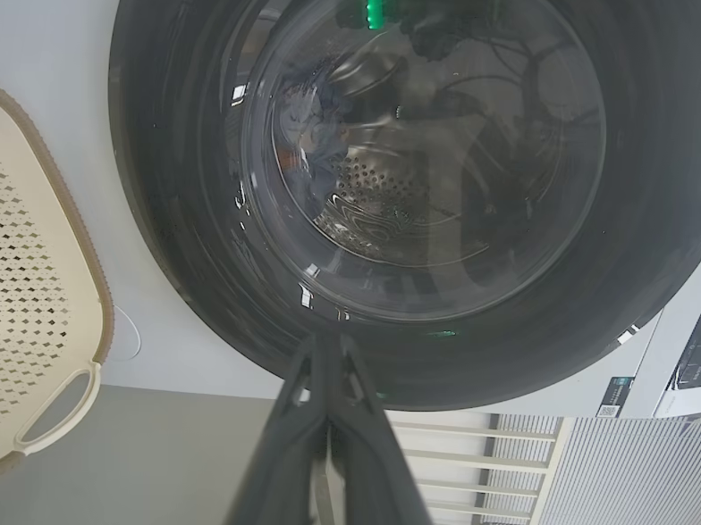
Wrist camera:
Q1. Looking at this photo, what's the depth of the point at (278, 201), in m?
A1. 0.406 metres

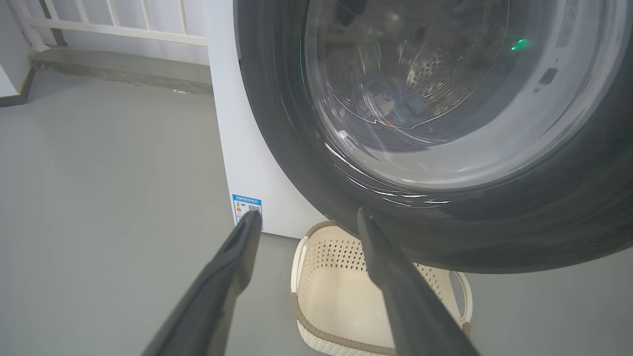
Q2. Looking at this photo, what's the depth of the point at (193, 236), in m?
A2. 0.584 metres

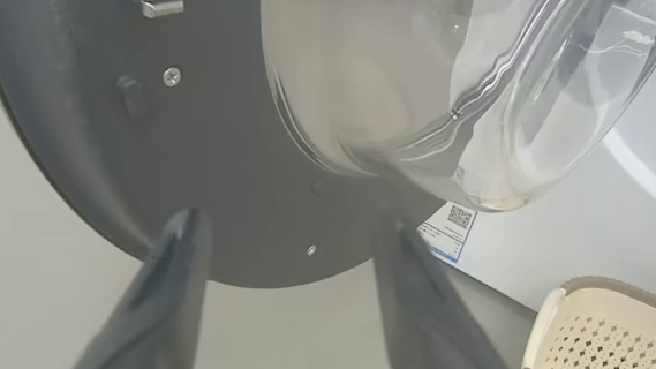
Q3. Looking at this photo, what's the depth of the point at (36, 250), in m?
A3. 0.661 metres

